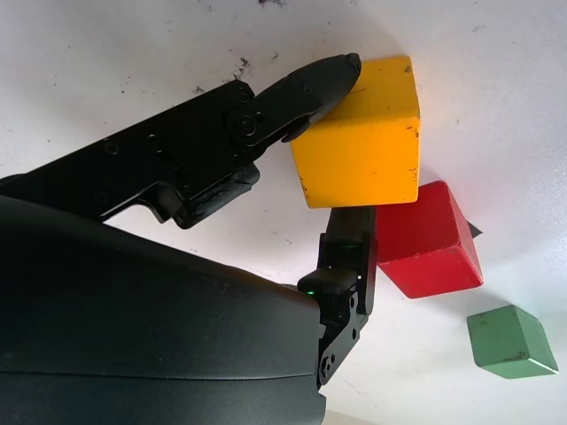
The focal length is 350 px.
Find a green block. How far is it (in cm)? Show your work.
Location: (510, 345)
Endpoints: (473, 351), (544, 337)
Apparent span = sqrt((544 - 473)**2 + (351 - 337)**2) = 72 px
Actual span ~ 6.1 cm
Depth = focal length * actual span / apparent span = 350 * 6.1 / 72 = 29.7 cm
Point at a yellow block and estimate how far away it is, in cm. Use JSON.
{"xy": [357, 158], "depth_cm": 13.4}
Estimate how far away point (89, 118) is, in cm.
19.7
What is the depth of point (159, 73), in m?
0.170
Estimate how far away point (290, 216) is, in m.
0.242
